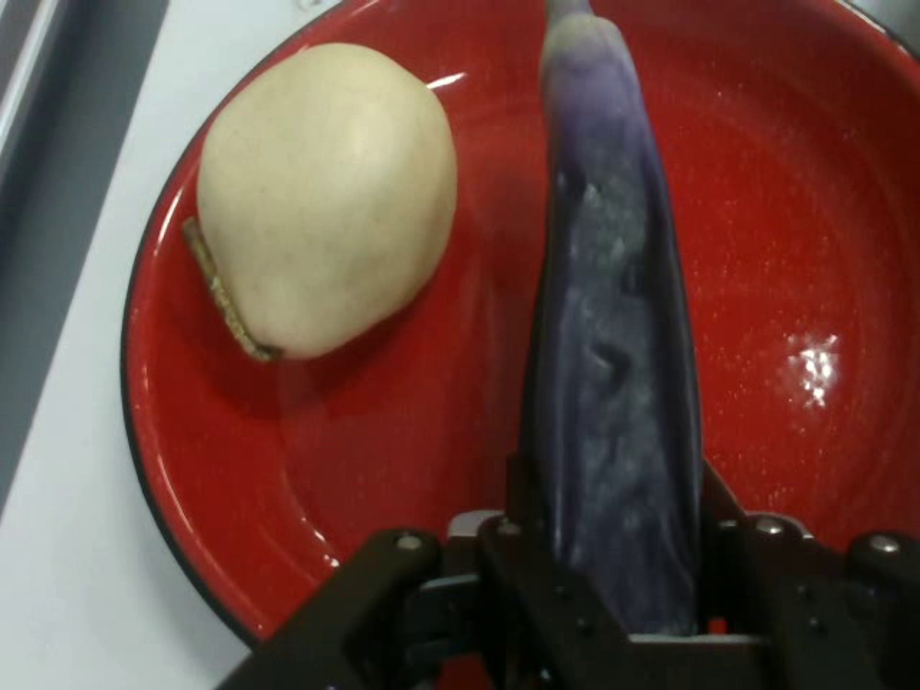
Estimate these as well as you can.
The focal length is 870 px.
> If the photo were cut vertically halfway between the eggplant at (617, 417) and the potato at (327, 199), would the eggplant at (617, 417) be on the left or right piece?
right
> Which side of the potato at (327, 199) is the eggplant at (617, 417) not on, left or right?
left
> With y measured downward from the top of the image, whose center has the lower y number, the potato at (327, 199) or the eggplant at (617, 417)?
the potato
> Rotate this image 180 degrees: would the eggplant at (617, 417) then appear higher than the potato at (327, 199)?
yes
